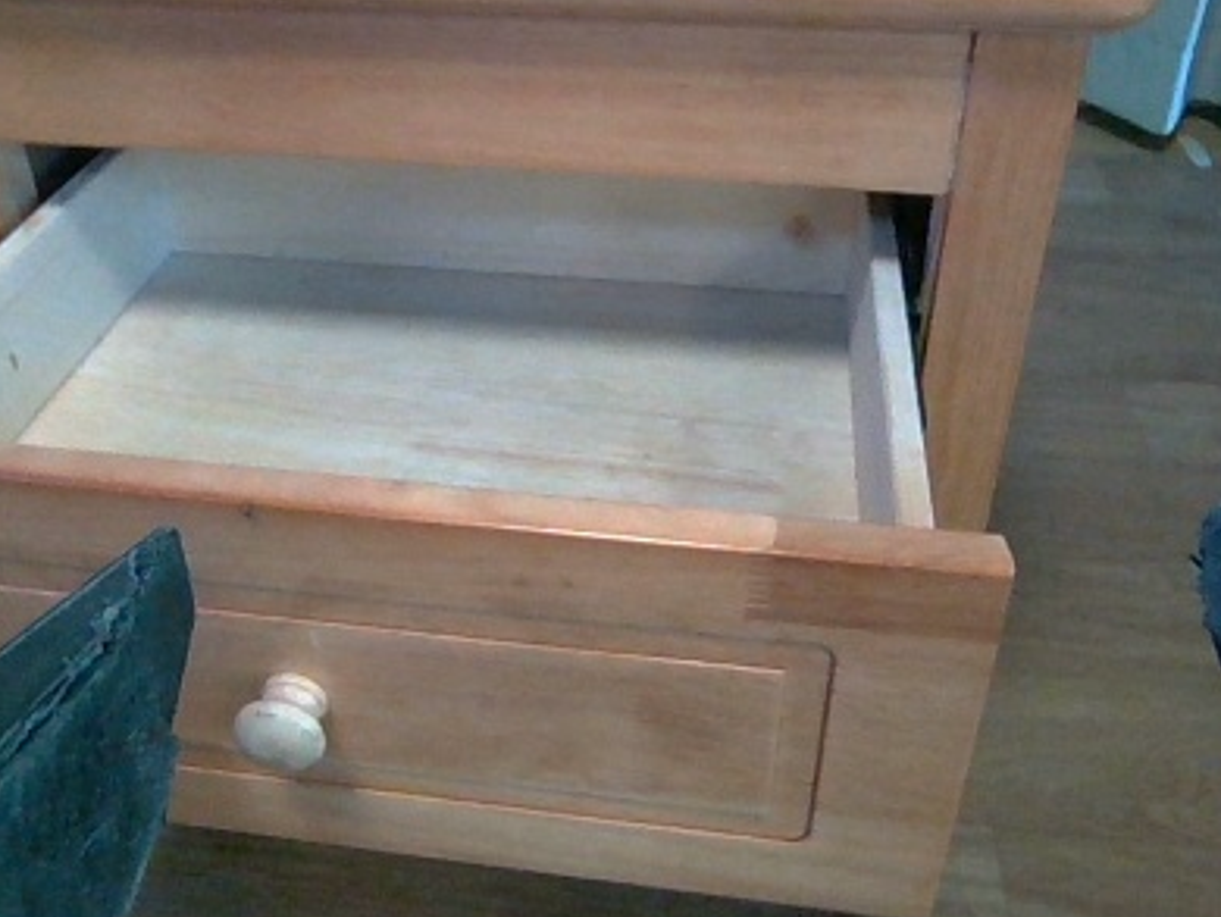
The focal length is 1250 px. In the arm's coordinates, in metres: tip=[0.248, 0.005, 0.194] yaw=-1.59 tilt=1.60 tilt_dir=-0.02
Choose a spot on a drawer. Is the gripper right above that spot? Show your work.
Drawer: pixel (511, 690)
Going straight down, the gripper lands: below the picture
Offset right in the picture ≈ -0.031 m
Offset up in the picture ≈ 0.163 m
Picture right, in the arm's axes = (cos(yaw), sin(yaw)) = (cos(-1.59), sin(-1.59)) = (-0.019, -1.000)
Picture up, in the arm's axes = (-sin(yaw), cos(yaw)) = (1.000, -0.019)
Move = offset right · picture right + offset up · picture up = -0.031 · (-0.019, -1.000) + 0.163 · (1.000, -0.019) = (0.164, 0.028) m
Target = tip + move = (0.248, 0.005) + (0.164, 0.028) = (0.412, 0.033) m
Length of the move = √(0.164² + 0.028²) = 0.166 m
Lined up (within 0.02 m)? 0.166 ≥ 0.02, so no
